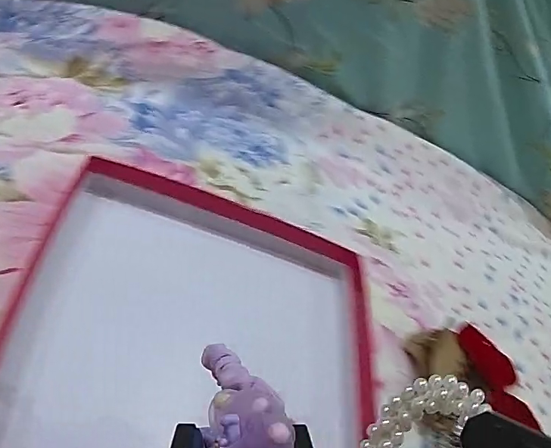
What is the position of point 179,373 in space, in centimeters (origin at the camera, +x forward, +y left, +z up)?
(24.5, 5.3, -8.2)

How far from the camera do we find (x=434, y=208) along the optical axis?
54.4 centimetres

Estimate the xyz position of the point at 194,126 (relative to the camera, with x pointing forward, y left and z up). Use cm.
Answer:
(42.0, 7.3, 9.1)

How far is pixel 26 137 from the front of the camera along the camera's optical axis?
319mm

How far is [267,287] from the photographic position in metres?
0.323

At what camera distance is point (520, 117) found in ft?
1.862

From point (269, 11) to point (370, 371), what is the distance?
0.374 m

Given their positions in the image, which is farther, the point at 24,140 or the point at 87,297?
the point at 24,140

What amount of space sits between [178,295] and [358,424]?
0.140m

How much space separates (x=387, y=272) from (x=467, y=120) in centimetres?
28.2

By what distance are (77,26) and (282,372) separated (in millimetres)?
385

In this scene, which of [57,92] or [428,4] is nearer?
[57,92]

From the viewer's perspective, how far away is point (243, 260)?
329 millimetres

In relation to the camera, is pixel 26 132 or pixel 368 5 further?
pixel 368 5

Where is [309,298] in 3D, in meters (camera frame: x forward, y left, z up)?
(0.334, -0.024, -0.053)

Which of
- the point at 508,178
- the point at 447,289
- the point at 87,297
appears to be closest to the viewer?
the point at 87,297

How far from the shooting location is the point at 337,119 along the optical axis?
506mm

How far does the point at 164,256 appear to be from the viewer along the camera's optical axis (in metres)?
0.300

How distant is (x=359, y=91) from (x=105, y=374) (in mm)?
431

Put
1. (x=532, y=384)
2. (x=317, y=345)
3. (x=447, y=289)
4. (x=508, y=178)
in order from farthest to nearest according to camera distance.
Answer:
(x=508, y=178)
(x=447, y=289)
(x=532, y=384)
(x=317, y=345)

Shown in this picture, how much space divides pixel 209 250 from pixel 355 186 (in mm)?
213

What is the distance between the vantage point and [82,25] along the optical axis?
0.417 metres

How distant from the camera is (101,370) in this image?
22.4cm
